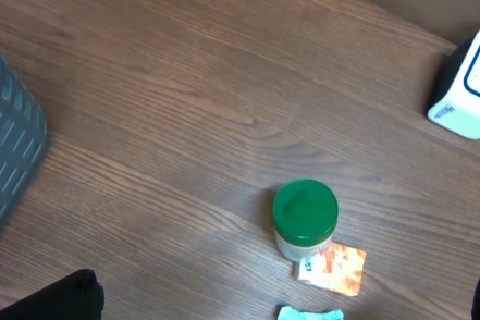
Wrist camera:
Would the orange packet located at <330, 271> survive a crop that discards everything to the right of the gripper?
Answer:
no
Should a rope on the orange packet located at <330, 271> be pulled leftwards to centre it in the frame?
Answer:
yes
